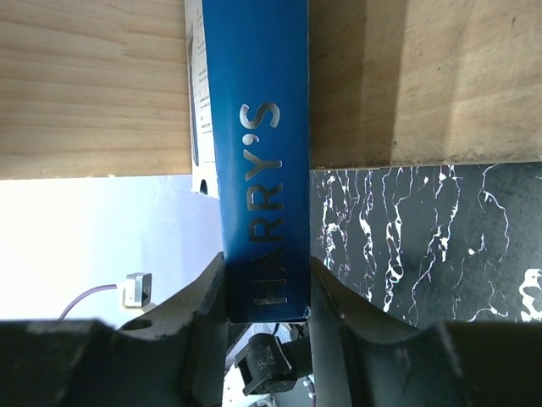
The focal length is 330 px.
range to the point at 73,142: 0.279m.
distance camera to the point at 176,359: 0.063m.
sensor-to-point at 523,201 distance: 0.283m.
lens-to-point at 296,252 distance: 0.121m.
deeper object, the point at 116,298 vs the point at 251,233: The point at 116,298.
